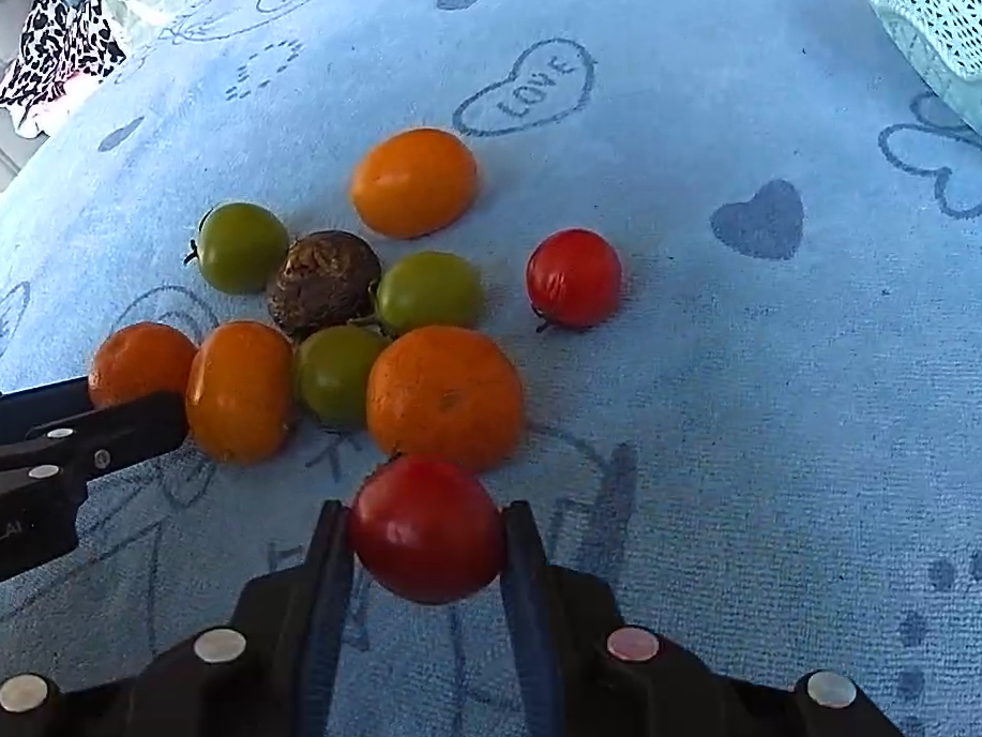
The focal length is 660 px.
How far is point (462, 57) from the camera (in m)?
0.304
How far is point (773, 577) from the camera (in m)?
0.127
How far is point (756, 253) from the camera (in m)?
0.179
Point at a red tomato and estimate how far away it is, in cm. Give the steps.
Location: (424, 524)
Endpoints: (378, 469), (476, 591)
Span in the image = √((476 − 378)² + (591 − 469)²) = 156 px
Actual span ≈ 2.8 cm
Distance = focal length × actual span ÷ span in the image = 660 × 2.8 ÷ 156 = 11.8 cm
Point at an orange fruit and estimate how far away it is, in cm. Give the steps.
Location: (441, 393)
Endpoints: (368, 378), (524, 412)
Span in the image = √((524 − 368)² + (412 − 378)²) = 160 px
Actual span ≈ 3.9 cm
Distance = focal length × actual span ÷ span in the image = 660 × 3.9 ÷ 160 = 16.1 cm
